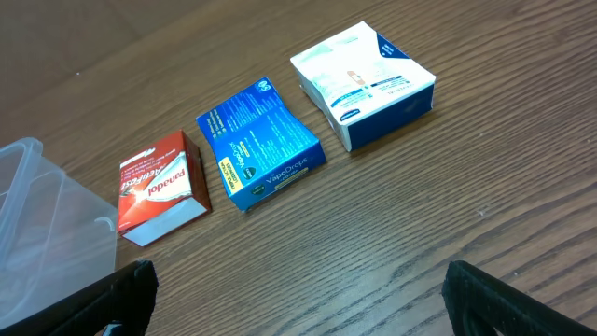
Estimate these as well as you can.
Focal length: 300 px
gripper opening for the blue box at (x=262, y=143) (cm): 7
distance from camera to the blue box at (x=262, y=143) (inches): 10
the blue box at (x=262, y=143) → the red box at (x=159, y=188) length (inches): 4
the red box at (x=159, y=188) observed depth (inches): 10
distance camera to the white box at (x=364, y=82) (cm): 24
